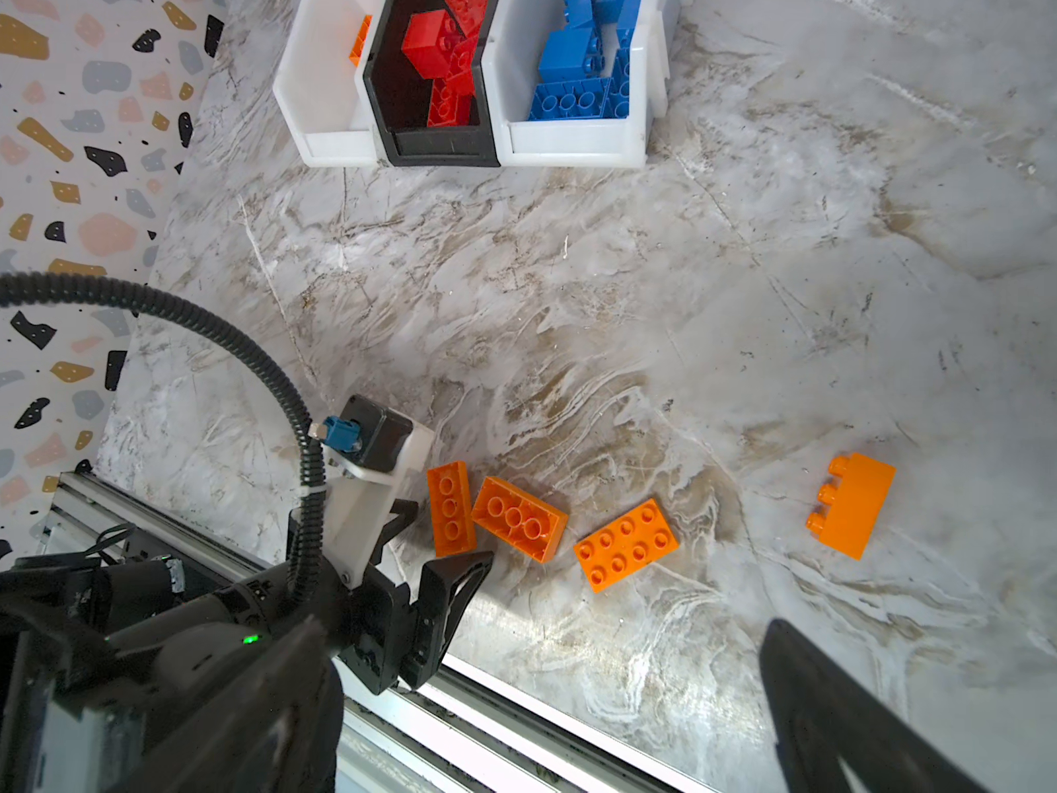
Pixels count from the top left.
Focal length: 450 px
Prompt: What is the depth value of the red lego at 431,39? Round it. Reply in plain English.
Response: Approximately 0.37 m.

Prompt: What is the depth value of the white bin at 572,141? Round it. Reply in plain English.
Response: Approximately 0.32 m.

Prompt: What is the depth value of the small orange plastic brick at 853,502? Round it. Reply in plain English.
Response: Approximately 0.23 m.

